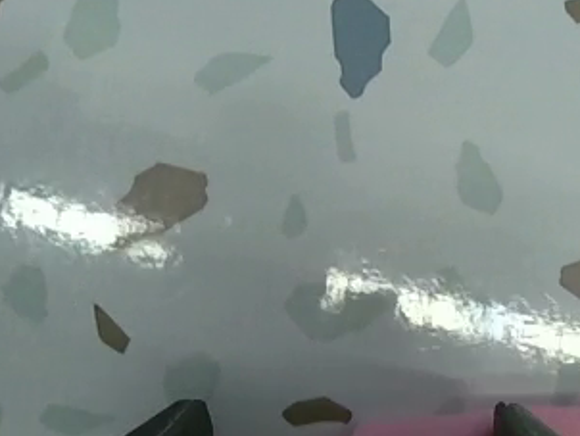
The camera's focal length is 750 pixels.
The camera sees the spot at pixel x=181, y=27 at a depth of 15.7 centimetres.
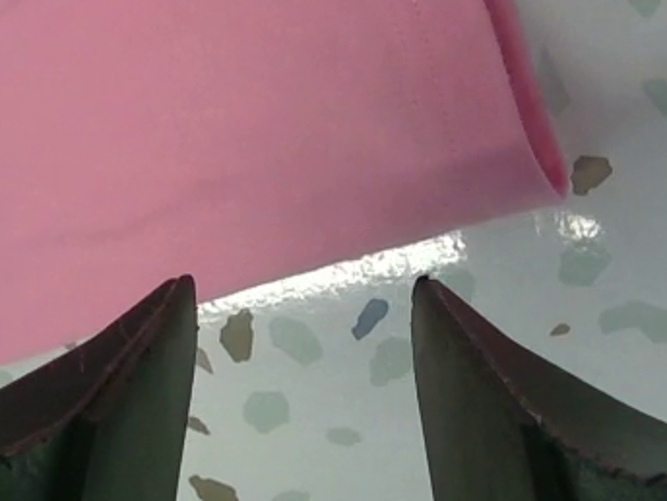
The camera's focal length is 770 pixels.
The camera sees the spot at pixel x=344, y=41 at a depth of 19.3 centimetres.
